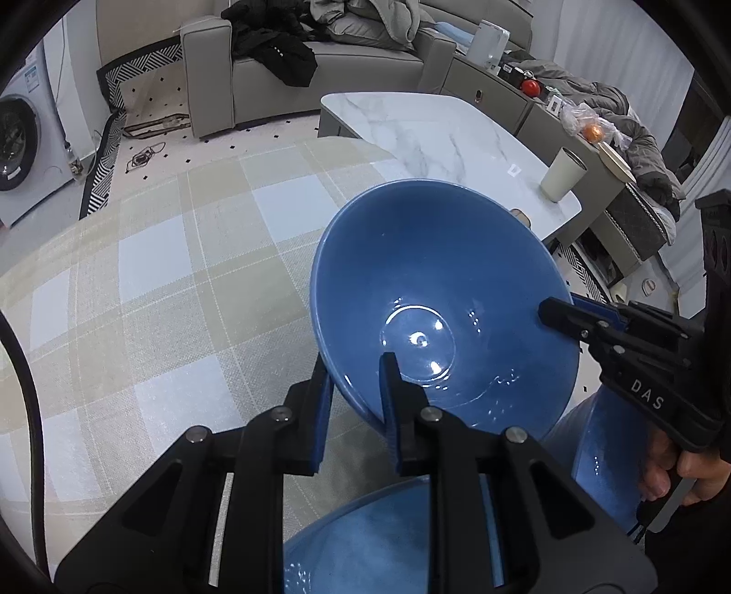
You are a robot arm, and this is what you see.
depth from camera for the surface at (524, 129)
A. 1600 mm
B. 1129 mm
Answer: B.
Does the surface at (475, 156) appear closer to the camera than the surface at (316, 204) in this picture?
A. Yes
B. No
Answer: B.
Which has the larger distance to the camera, the surface at (307, 197) or the surface at (341, 62)?
A. the surface at (341, 62)
B. the surface at (307, 197)
Answer: A.
How far away does the surface at (425, 190) sit from the point where this was shot?
A. 133 mm
B. 193 mm
Answer: B.
How much distance lies between the surface at (524, 129) and the surface at (316, 204), point to point?
A. 1511 mm
B. 962 mm
Answer: A.
